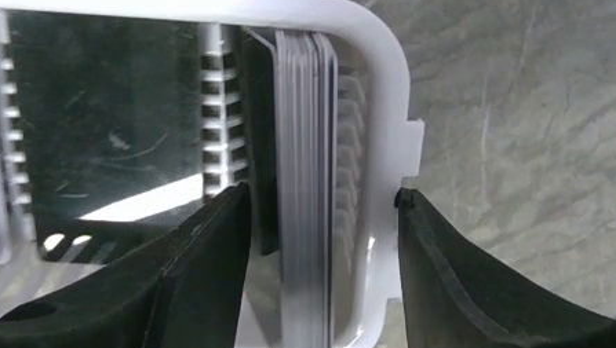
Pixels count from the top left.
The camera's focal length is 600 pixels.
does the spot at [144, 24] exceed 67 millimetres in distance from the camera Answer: yep
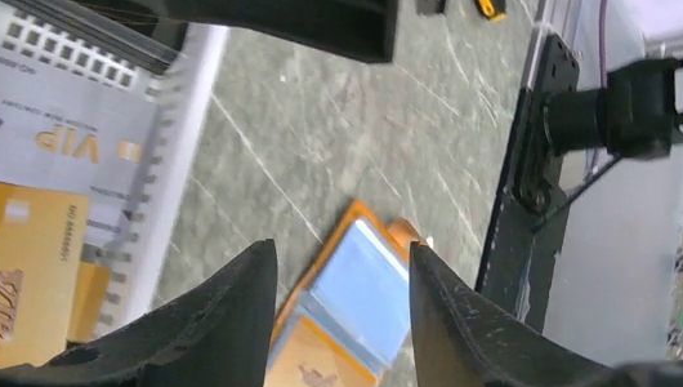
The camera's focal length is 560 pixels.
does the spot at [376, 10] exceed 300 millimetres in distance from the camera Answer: nope
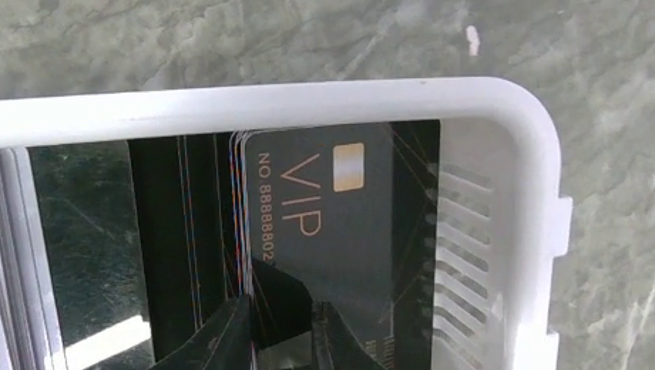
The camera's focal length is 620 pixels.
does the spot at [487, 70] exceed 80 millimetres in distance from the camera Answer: yep
